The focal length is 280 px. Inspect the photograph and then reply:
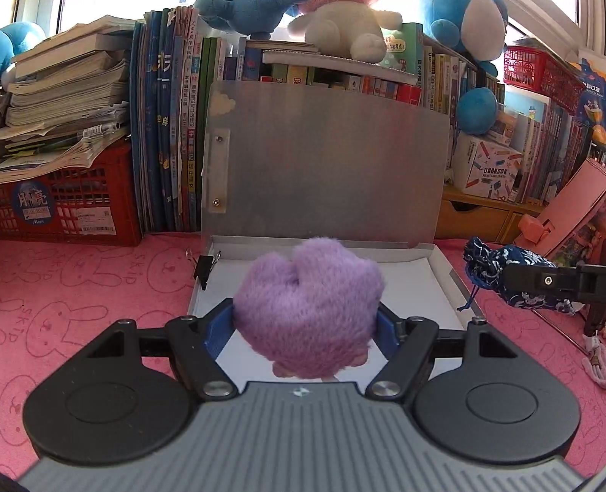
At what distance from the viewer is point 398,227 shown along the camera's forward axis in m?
0.370

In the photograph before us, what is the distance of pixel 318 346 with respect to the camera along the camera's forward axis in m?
0.114

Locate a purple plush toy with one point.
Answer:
(306, 306)

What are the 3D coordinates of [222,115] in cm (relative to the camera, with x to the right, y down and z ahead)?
(-9.3, -15.0, 29.6)

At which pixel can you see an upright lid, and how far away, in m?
[325,167], 0.335 m

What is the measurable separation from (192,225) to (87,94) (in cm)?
22.5

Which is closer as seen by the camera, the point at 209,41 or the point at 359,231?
the point at 209,41

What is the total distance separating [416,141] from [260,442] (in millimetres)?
374

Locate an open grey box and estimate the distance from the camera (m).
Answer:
(451, 280), 0.323 m

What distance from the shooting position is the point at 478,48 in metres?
0.324

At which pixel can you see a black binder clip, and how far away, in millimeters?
[203, 265], 276 millimeters

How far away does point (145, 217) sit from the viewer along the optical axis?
341 millimetres

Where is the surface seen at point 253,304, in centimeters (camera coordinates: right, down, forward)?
(-2.2, 2.6, 12.3)

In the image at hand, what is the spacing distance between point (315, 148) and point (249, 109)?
0.302 feet

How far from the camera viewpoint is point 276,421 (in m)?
0.051

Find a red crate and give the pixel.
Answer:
(71, 204)

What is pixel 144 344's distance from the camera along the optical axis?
0.084 meters

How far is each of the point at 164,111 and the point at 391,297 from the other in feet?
1.120

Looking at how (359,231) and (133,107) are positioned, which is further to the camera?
(359,231)

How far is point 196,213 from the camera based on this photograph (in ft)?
1.175

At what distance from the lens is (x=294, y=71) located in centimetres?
30.4
